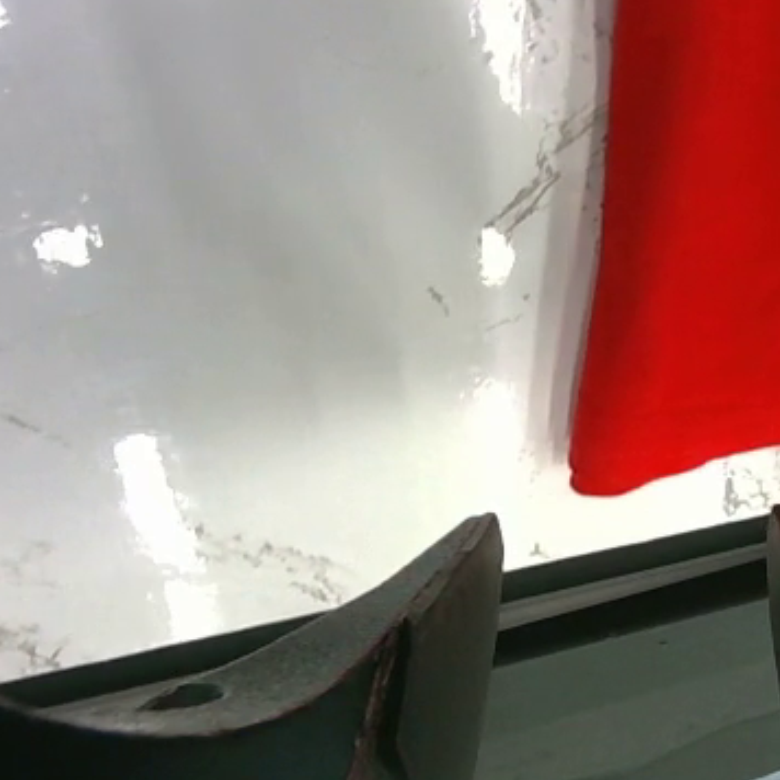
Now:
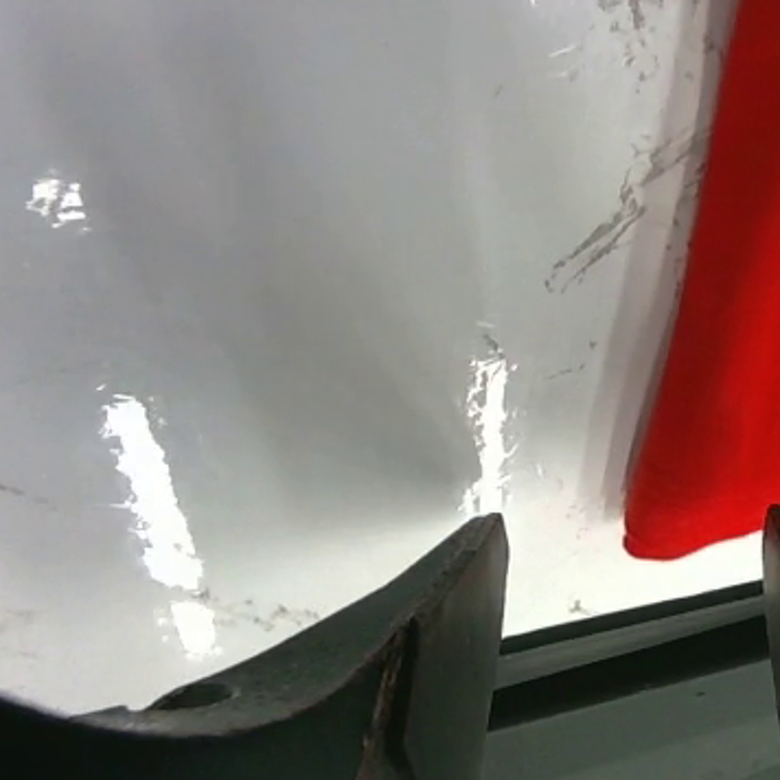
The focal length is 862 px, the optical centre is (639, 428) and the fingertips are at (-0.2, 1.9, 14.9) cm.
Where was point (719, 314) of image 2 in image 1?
[633, 265]
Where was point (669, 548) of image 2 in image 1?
[612, 486]
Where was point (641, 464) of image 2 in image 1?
[580, 408]
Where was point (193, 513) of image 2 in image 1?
[186, 452]
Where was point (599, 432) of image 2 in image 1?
[540, 379]
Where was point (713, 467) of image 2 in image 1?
[644, 410]
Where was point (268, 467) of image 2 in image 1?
[249, 409]
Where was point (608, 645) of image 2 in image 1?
[577, 598]
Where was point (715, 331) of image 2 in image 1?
[631, 281]
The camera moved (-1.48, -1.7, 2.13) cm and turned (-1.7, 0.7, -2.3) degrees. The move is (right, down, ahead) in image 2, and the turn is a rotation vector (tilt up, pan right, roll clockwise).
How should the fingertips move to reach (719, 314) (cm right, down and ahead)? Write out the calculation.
Same point in image 1: (633, 265)
Lens distortion: small
Corrected for the turn = (633, 265) rotated by (1.7, -0.7, 2.3) degrees = (630, 238)
Disparity in x = 630 - 719 = -89 px
Pixels from centre = 630 - 639 = -9 px
Depth = (focal length · move right - pixels from centre · move ahead) / disparity = (862 · (-1.48) - (-9) · 2.13) / (-89) = (-1275.76 - (-19.17)) / (-89) = -1256.59 / (-89) = 14.1 cm
Right of the camera = (x - centre x) · depth / focal length = (719 - 639) · 14.1 / 862 = 1.3 cm
Down from the camera = (y - centre y) · depth / focal length = (314 - 428) · 14.1 / 862 = -1.9 cm
Offset = (right, down, depth) - fingertips = (1.3, -1.9, 14.1) - (-0.2, 1.9, 14.9) = (1.5, -3.8, -0.8) cm
Is that point where the fingertips would close? no
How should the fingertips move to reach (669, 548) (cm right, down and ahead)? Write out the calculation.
Same point in image 1: (612, 486)
Lens distortion: small
Corrected for the turn = (612, 486) rotated by (1.7, -0.7, 2.3) degrees = (600, 459)
Disparity in y = 459 - 548 = -89 px
Pixels from centre = 459 - 428 = 31 px
Depth = (focal length · move down - pixels from centre · move ahead) / disparity = (862 · (-1.7) - 31 · 2.13) / (-89) = (-1465.4 - 66.03) / (-89) = -1531.43 / (-89) = 17.2 cm
Right of the camera = (x - centre x) · depth / focal length = (669 - 639) · 17.2 / 862 = 0.6 cm
Down from the camera = (y - centre y) · depth / focal length = (548 - 428) · 17.2 / 862 = 2.4 cm
Offset = (right, down, depth) - fingertips = (0.6, 2.4, 17.2) - (-0.2, 1.9, 14.9) = (0.8, 0.5, 2.3) cm
Is that point where the fingertips would close? no
